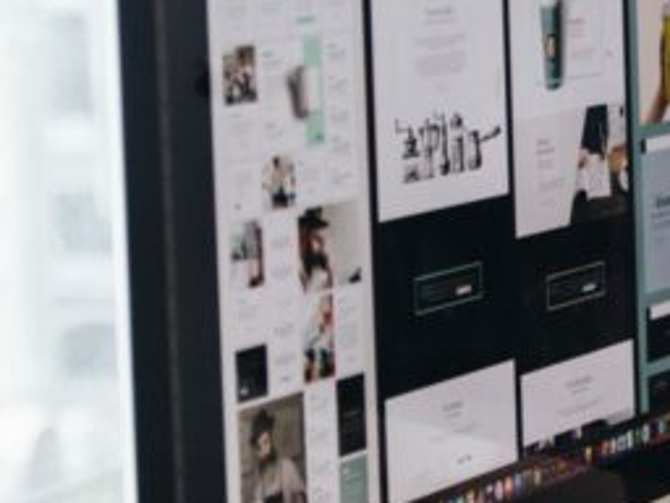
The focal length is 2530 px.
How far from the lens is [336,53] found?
0.87m

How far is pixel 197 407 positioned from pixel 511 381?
7.5 inches

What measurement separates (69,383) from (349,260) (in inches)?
65.1

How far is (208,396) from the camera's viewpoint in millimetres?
834

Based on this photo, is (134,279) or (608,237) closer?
(134,279)

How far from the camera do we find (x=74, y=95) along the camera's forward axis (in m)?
2.51

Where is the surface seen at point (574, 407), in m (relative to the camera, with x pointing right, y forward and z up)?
(0.10, 1.03, -0.06)

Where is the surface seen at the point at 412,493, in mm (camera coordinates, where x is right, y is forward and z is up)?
(28, 928, -89)

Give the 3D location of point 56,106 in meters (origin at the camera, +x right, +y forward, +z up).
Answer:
(-0.27, 2.50, 0.14)

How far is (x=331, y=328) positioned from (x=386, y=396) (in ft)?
0.14

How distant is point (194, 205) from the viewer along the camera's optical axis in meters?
0.82

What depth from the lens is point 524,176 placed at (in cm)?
99

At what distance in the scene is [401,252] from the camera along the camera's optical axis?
3.00ft

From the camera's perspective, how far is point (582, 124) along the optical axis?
1.02m

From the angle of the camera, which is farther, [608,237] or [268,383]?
[608,237]

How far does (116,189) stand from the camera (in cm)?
79

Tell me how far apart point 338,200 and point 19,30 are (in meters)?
1.60

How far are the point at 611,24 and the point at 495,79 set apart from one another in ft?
0.31

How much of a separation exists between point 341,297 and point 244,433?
7 cm

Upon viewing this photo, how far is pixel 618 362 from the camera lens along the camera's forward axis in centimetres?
105
